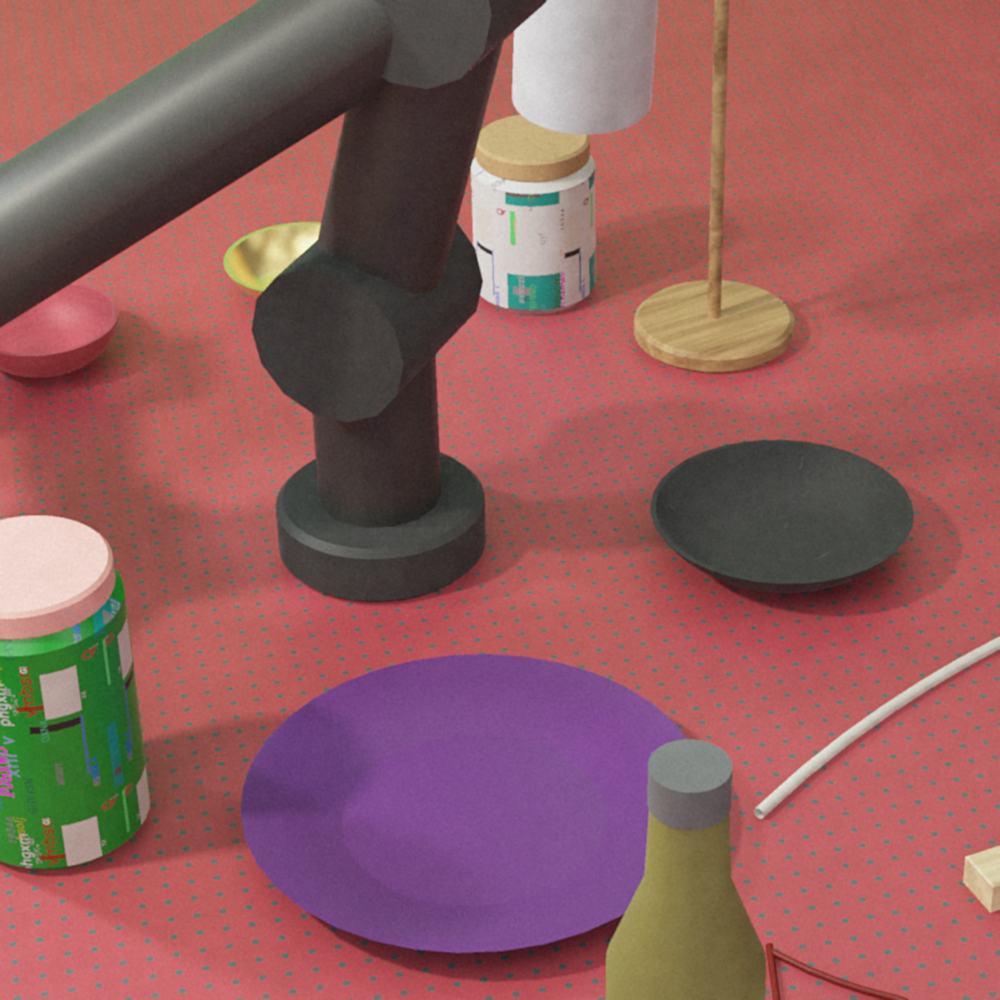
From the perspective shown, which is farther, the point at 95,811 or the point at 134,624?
the point at 134,624

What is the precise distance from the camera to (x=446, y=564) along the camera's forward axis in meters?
1.421

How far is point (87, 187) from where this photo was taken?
1.248 meters

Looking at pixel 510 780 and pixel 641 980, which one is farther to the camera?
pixel 510 780

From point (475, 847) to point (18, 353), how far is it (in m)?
0.517

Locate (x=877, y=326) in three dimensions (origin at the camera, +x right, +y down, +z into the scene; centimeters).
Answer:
(23.8, -10.9, 166.3)

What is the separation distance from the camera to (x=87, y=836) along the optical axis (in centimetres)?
123.4

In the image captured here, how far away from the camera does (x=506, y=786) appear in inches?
50.53

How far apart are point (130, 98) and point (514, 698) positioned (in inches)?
13.86

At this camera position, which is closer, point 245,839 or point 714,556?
point 245,839

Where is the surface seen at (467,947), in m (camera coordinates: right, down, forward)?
(-0.014, 0.198, 1.167)

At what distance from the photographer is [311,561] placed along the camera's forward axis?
1.419 metres

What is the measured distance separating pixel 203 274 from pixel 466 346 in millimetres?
203

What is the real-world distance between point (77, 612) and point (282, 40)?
0.285 m

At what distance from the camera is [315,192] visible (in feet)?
6.036

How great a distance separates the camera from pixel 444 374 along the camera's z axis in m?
1.625

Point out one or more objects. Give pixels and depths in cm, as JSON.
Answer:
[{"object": "bowl", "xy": [782, 514], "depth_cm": 147.8}]

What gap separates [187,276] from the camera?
174.0 cm
